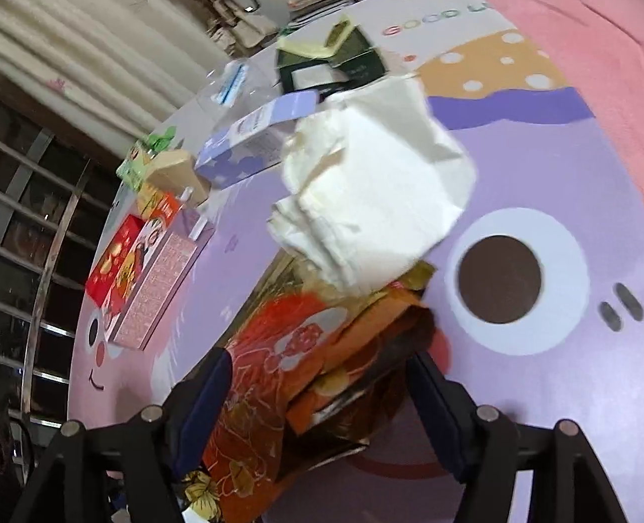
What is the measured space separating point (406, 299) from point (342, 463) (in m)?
0.08

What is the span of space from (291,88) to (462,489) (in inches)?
10.50

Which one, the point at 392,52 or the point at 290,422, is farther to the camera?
the point at 392,52

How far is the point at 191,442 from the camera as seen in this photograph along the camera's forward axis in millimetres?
68

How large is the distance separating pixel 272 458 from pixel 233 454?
1.05 inches

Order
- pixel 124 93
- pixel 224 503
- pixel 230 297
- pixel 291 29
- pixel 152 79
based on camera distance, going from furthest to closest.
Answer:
pixel 291 29 > pixel 152 79 > pixel 124 93 > pixel 230 297 > pixel 224 503

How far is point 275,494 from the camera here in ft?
0.30

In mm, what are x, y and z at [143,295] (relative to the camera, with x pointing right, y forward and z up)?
(-141, 213, -27)

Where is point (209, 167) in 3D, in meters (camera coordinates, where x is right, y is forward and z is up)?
(-0.090, 0.227, 0.077)

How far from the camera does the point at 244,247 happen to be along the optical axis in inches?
8.19

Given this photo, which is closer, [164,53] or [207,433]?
[207,433]

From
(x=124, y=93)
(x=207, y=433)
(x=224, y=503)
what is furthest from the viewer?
(x=124, y=93)

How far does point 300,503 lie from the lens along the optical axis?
116 mm

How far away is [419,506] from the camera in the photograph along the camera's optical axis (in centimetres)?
9.2

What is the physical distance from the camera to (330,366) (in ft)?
0.31

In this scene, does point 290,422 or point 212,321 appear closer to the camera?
point 290,422

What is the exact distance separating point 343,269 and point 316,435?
0.06m

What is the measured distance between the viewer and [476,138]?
0.14m

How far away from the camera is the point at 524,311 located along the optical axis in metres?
0.10

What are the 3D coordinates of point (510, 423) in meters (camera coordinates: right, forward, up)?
(0.051, 0.062, -0.043)

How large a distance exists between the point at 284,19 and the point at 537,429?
51.28 inches

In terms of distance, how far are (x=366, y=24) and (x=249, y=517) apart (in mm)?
413

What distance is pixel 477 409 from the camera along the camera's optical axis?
0.07 m
